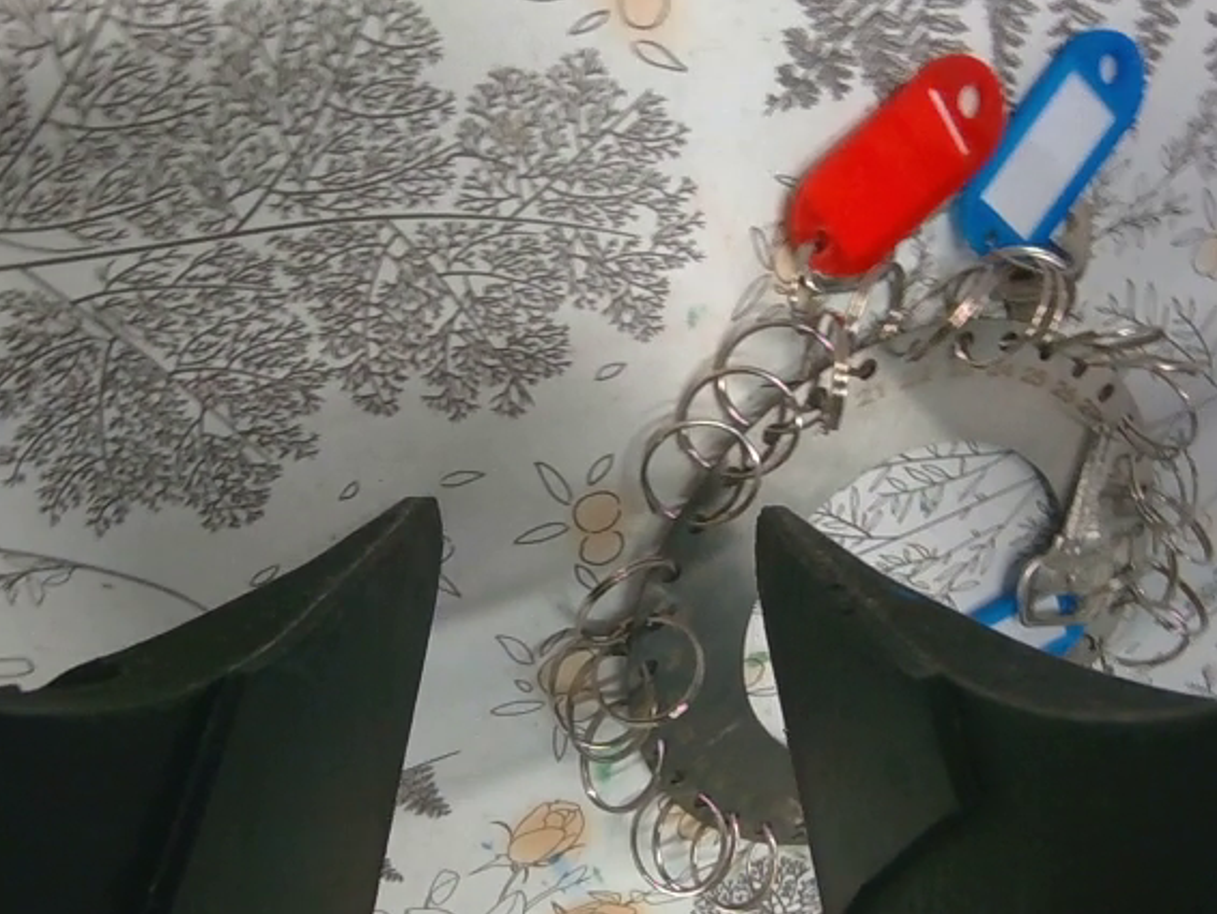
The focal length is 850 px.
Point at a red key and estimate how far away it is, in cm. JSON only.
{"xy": [936, 130], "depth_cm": 15.2}
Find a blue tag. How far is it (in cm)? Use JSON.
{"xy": [1080, 108], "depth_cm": 16.2}
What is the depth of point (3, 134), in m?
0.11
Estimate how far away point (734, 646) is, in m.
0.18
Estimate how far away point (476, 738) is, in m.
0.17
